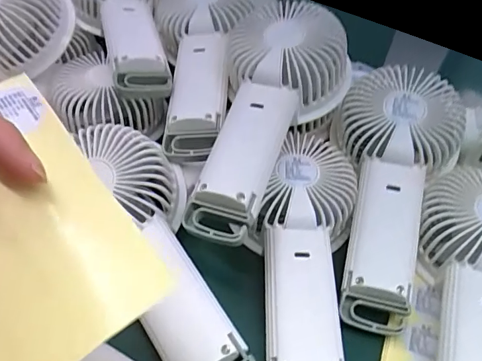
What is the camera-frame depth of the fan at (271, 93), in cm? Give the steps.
Edges: (305, 1), (242, 243)
True size parallel to the image plane ~ 15.8 cm
Size in the image = sqrt((305 - 242)**2 + (243 - 1)**2) = 250 px
Focal length ~ 440 px
Depth = focal length * true size / size in the image = 440 * 15.8 / 250 = 27.8 cm
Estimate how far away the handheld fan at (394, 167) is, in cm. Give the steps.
Edges: (423, 68), (344, 322)
True size parallel to the image plane ~ 17.1 cm
Size in the image = sqrt((423 - 344)**2 + (322 - 68)**2) = 266 px
Depth = focal length * true size / size in the image = 440 * 17.1 / 266 = 28.3 cm
